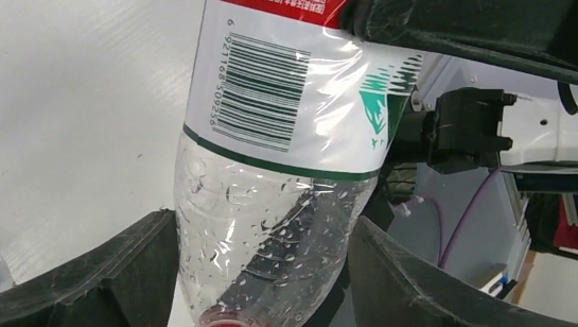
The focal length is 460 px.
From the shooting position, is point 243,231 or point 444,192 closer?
point 243,231

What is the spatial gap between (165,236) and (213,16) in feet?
0.198

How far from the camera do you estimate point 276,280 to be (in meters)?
0.129

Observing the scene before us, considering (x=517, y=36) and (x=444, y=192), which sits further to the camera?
(x=444, y=192)

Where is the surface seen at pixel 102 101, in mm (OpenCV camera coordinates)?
(-132, -44, 322)

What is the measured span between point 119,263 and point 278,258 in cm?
4.5

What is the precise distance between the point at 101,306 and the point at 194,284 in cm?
5.3

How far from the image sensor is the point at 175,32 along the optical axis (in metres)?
0.366

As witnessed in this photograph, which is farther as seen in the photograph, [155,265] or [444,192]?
[444,192]

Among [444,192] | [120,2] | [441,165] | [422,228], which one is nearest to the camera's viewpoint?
[120,2]

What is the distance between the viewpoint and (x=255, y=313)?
0.435ft

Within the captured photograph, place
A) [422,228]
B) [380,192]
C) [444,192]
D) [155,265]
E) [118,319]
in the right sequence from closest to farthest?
[118,319], [155,265], [380,192], [422,228], [444,192]

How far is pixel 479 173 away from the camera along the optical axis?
2.689 feet

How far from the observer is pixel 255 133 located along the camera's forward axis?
11.4 centimetres

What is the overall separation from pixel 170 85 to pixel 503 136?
0.324 m

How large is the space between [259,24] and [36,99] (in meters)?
0.240

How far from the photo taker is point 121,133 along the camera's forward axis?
33.2 cm

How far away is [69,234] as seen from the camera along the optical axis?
0.305 metres

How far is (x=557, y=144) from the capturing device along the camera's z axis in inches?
17.44

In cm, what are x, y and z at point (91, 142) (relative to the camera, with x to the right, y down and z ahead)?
(-13.8, -1.4, 31.6)

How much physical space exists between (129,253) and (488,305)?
0.073 metres

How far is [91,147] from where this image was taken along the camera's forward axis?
0.316 metres

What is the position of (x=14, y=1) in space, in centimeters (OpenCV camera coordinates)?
(-17.1, -10.1, 28.1)
